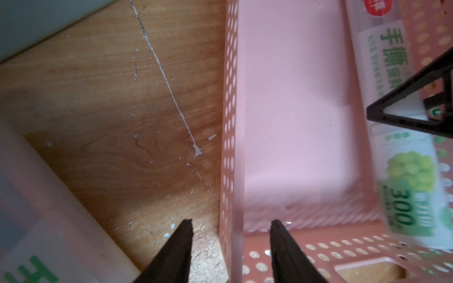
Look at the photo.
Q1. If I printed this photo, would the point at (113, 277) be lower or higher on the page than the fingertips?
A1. lower

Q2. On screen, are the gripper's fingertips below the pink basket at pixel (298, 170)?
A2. yes

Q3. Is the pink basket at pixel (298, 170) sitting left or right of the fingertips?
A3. right

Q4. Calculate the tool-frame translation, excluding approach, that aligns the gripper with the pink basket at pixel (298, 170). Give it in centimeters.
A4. 8.0 right, 2.7 down

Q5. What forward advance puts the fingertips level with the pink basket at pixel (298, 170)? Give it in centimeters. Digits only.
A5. 8.5

